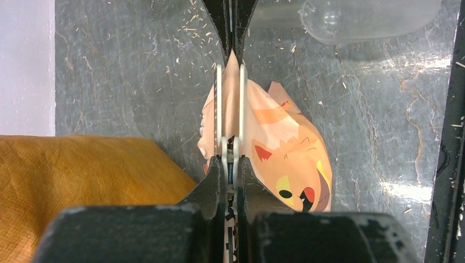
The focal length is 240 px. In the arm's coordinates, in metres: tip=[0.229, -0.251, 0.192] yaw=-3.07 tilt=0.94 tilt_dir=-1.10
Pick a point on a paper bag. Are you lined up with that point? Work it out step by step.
Paper bag: pixel (284, 149)
Spot straight below the gripper: (272, 149)
Error right in the image ≈ 0.009 m
Error up in the image ≈ 0.000 m
Image right, in the arm's axes = (cos(yaw), sin(yaw)) = (cos(-3.07), sin(-3.07)) = (-0.997, -0.072)
Image up, in the arm's axes = (-sin(yaw), cos(yaw)) = (0.072, -0.997)
Move = error right * image right + error up * image up = 0.009 * (-0.997, -0.072) + 0.000 * (0.072, -0.997) = (-0.009, -0.001) m
Target = tip + move = (0.229, -0.251) + (-0.009, -0.001) = (0.220, -0.252) m
Length of the move = sqrt((-0.009)^2 + (-0.001)^2) = 0.009 m
Lined up (within 0.02 m)? 0.009 < 0.02, so yes
